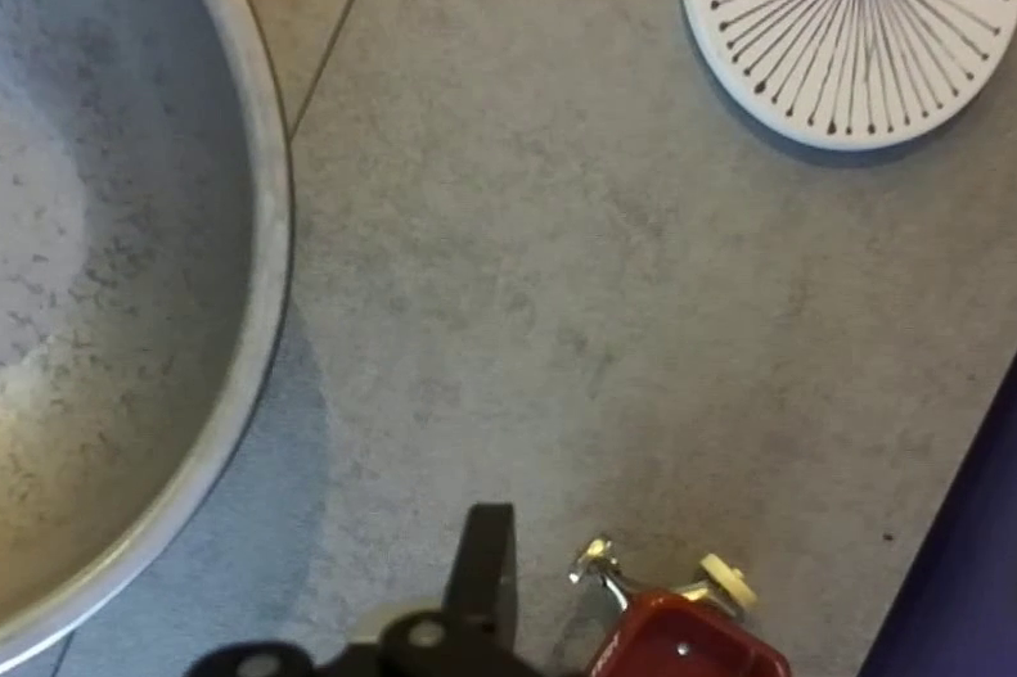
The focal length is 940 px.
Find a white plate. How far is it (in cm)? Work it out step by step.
Position in the image: (856, 63)
Opposite edges: (703, 59), (1002, 59)
Size in the image = 1002 - 703 = 299 px
True size ≈ 8.9 cm
Depth = focal length * true size / size in the image = 940 * 8.9 / 299 = 28.0 cm
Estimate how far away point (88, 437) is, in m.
0.235
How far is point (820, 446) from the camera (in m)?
0.293
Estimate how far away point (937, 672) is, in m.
0.306
